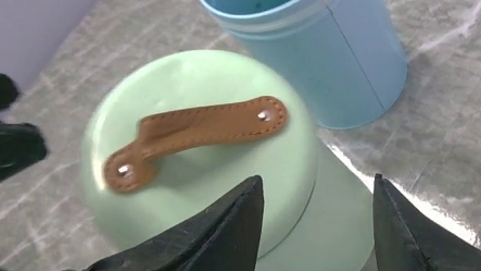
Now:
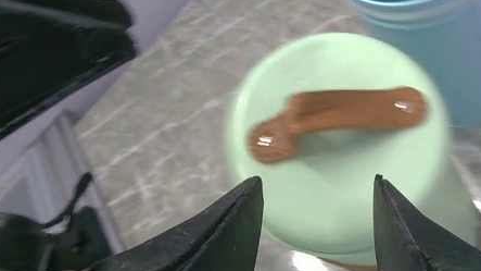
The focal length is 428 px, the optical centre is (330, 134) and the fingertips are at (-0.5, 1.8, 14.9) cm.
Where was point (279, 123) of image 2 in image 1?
[133, 150]
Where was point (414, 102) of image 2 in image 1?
[273, 111]
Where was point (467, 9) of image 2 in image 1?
[328, 12]
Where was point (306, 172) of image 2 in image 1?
[169, 196]
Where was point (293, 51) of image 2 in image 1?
[147, 74]
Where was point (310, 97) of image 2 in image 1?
[160, 119]
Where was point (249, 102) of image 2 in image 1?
[102, 133]
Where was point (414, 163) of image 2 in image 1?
[280, 173]
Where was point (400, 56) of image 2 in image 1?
[257, 66]
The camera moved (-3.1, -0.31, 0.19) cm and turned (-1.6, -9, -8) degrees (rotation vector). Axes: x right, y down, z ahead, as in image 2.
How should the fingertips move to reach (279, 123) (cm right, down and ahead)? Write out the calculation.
In image 1: (133, 150)
Lens distortion: small
Without the rotation = (133, 150) rotated by (1.6, 9, 8) degrees = (210, 116)
Shift in x = 210 - 279 = -69 px
Pixels from centre = 210 - 330 = -120 px
Depth = (focal length · move right - pixels from centre · move ahead) / shift = (428 · (-3.1) - (-120) · 0.19) / (-69) = (-1326.8 - (-22.8)) / (-69) = -1304 / (-69) = 18.9 cm
Right of the camera = (x - centre x) · depth / focal length = (279 - 330) · 18.9 / 428 = -2.3 cm
Down from the camera = (y - centre y) · depth / focal length = (123 - 134) · 18.9 / 428 = -0.5 cm
From the fingertips = (right, down, depth) - fingertips = (-2.3, -0.5, 18.9) - (-0.5, 1.8, 14.9) = (-1.8, -2.3, 4.0) cm
Between the fingers? no
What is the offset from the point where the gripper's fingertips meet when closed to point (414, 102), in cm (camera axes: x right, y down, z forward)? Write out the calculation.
In image 1: (273, 111)
Lens distortion: small
Without the rotation = (273, 111) rotated by (1.6, 9, 8) degrees = (345, 96)
Shift in x = 345 - 414 = -69 px
Pixels from centre = 345 - 330 = 15 px
Depth = (focal length · move right - pixels from centre · move ahead) / shift = (428 · (-3.1) - 15 · 0.19) / (-69) = (-1326.8 - 2.85) / (-69) = -1329.65 / (-69) = 19.3 cm
Right of the camera = (x - centre x) · depth / focal length = (414 - 330) · 19.3 / 428 = 3.8 cm
Down from the camera = (y - centre y) · depth / focal length = (102 - 134) · 19.3 / 428 = -1.4 cm
From the fingertips = (right, down, depth) - fingertips = (3.8, -1.4, 19.3) - (-0.5, 1.8, 14.9) = (4.3, -3.2, 4.4) cm
Between the fingers? no
